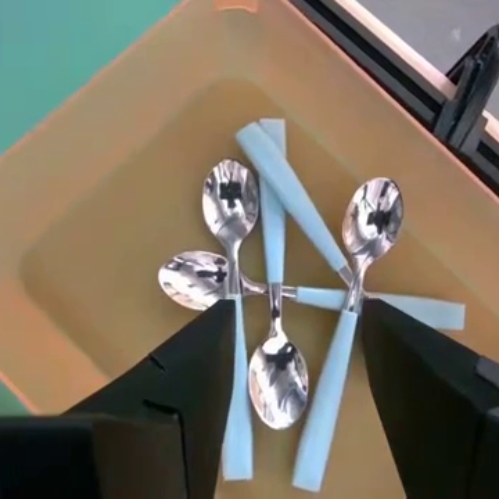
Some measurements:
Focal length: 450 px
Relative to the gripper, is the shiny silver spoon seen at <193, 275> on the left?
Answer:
Yes.
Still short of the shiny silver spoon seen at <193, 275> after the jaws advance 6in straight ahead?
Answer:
No.
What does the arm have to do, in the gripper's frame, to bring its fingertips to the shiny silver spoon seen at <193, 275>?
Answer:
Left by 1.9in, down by 1.4in, forward by 4.3in.
